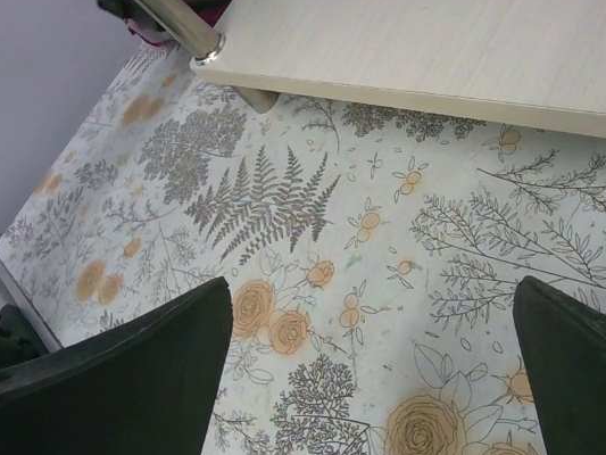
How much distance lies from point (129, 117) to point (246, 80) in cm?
29.5

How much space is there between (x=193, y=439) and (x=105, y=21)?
2.335 feet

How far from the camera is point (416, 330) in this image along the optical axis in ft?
0.801

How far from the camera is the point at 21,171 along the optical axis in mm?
700

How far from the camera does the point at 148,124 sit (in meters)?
0.556

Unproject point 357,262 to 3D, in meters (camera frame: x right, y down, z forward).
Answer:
(0.033, 0.020, 0.288)

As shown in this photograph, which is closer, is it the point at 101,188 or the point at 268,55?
the point at 268,55

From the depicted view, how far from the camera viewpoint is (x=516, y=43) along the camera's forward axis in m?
0.203

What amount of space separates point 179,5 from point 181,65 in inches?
8.98

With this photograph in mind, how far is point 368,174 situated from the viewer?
316 mm

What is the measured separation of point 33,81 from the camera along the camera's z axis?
2.229ft

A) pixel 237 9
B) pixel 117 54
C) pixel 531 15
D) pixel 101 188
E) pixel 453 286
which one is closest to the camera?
pixel 531 15

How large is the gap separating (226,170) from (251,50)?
0.108 metres

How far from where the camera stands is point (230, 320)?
0.151 m

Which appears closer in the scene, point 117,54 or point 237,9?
point 237,9

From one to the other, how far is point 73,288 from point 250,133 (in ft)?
0.730

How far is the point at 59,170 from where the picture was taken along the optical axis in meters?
0.649

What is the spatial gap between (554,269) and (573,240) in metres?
0.016

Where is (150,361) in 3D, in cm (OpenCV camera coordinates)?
(-2.9, 2.6, 10.1)

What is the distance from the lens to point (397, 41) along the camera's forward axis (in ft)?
0.835

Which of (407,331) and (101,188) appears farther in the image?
(101,188)

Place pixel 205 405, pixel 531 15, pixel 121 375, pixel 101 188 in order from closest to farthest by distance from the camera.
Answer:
pixel 121 375 → pixel 205 405 → pixel 531 15 → pixel 101 188

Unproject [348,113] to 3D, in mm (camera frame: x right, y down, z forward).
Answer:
(34, -83, 356)
